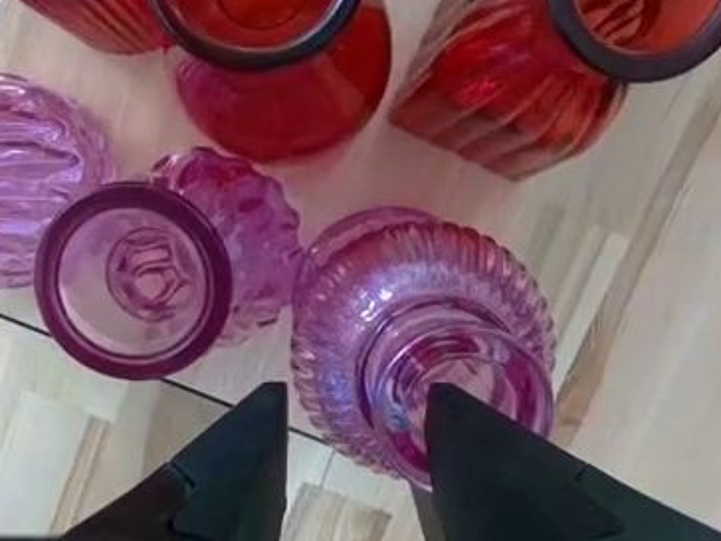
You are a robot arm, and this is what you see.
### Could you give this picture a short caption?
Red and pink glass vases stand on a pale wooden surface beneath a dark gripper.

### Find the distance between the ribbed pink vase at [422, 335] and the camera. [inches]
4.4 in.

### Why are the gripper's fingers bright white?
They aren't white; they're black.

### How far from the camera would you say pixel [102, 42] is? [inches]
7.8 in.

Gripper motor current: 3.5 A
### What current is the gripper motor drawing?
The gripper motor is drawing 3.5 A.

### Let me know the depth of the point at [145, 278]. [inches]
4.6 in.

### What's the depth of the red vases at [262, 28] in this frame? [inches]
5.0 in.

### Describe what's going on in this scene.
The camera looks down on a group of coloured glass vases on a light wood surface, with red ones toward the top and pinkish-purple ones below. Two dark gripper fingers reach in from the bottom edge, close to a rounded, ribbed vase.

